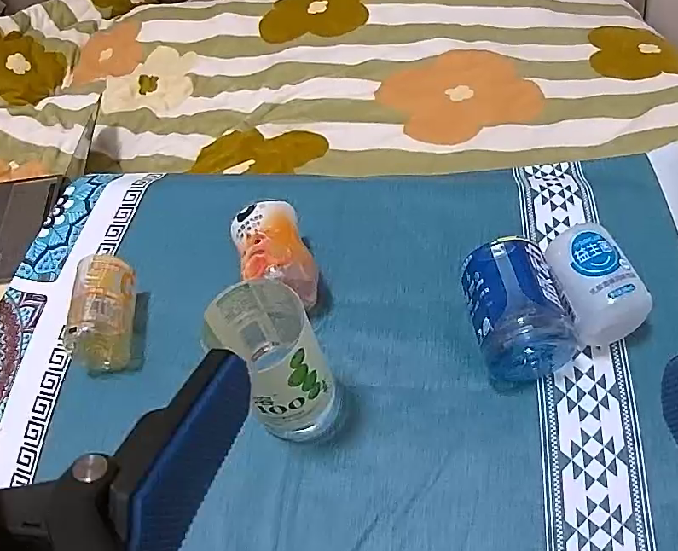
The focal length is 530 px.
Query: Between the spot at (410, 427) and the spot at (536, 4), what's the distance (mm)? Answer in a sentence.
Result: Measured in 3D, the distance from the spot at (410, 427) to the spot at (536, 4) is 1064mm.
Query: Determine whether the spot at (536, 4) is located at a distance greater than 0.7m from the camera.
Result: yes
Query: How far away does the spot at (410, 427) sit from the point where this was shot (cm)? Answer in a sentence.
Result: The distance from the camera to the spot at (410, 427) is 34.9cm.
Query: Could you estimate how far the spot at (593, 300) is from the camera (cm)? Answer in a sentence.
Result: Measured from the camera, the spot at (593, 300) is 32.1cm away.
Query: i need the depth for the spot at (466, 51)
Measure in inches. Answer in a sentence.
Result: Measured from the camera, the spot at (466, 51) is 36.7in away.
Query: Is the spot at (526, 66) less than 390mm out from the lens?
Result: no
